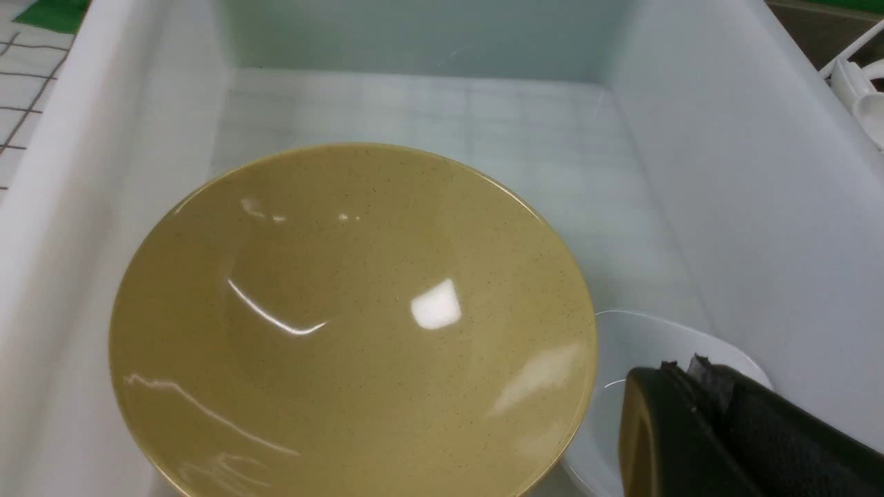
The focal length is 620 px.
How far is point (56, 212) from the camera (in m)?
0.242
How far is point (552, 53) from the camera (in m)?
0.552
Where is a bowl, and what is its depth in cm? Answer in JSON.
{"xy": [354, 319], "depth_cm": 36.7}
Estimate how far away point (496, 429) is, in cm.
30.0
